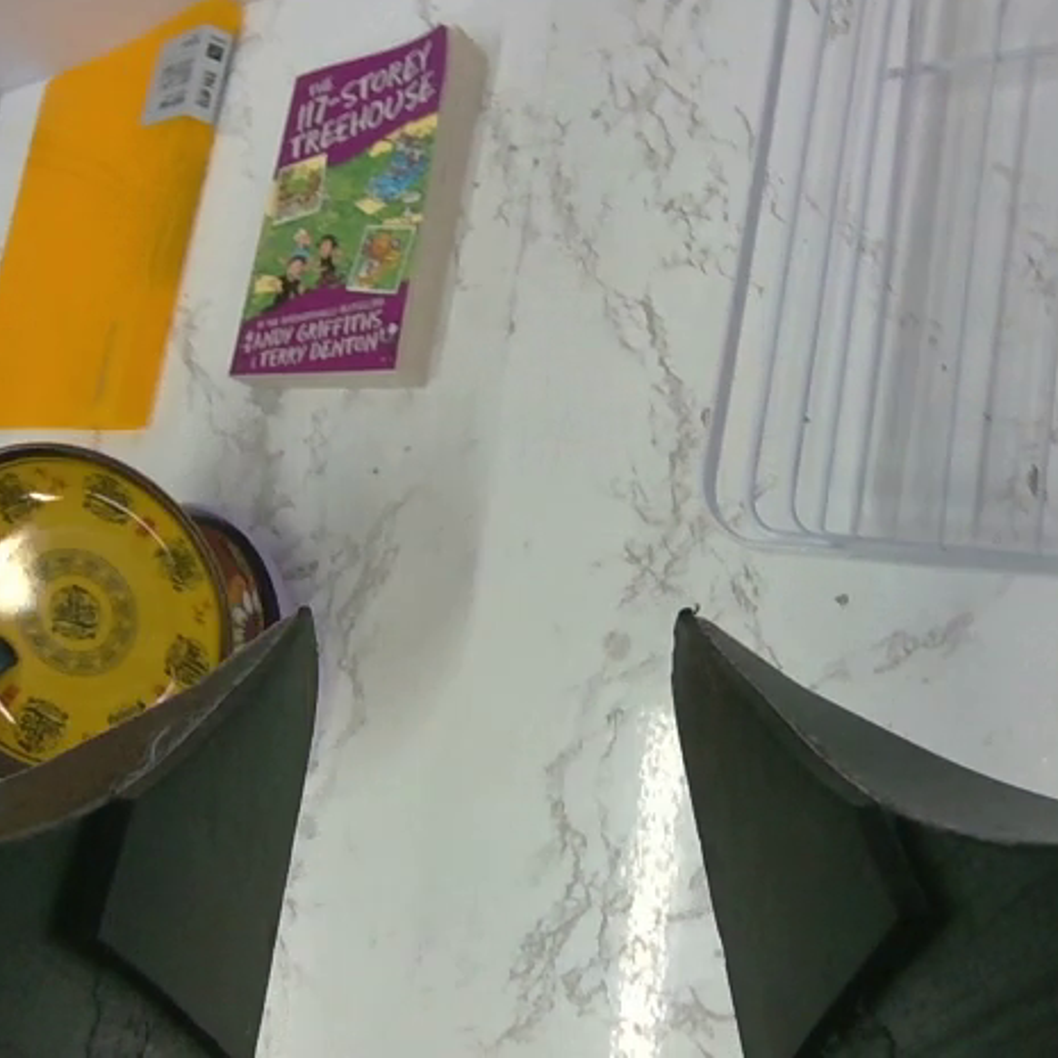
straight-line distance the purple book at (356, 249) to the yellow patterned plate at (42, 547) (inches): 9.0
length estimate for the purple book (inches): 7.8
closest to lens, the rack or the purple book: rack
